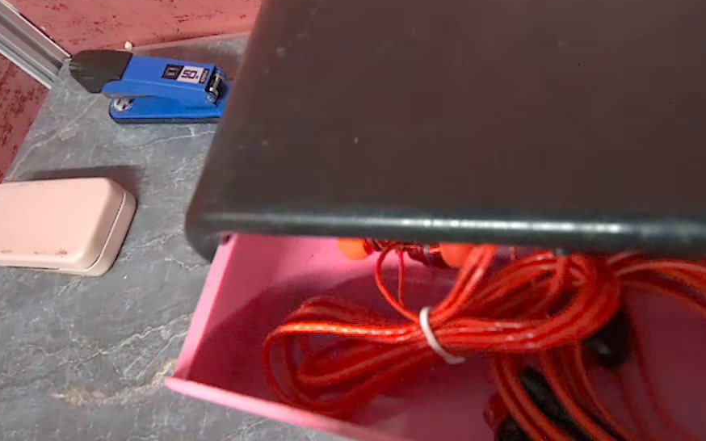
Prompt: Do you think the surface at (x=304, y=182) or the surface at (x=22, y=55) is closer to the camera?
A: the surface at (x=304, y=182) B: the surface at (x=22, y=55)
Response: A

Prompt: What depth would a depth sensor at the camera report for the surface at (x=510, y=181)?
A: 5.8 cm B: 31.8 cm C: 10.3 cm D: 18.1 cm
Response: C

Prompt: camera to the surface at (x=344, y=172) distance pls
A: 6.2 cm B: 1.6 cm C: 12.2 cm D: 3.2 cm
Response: C

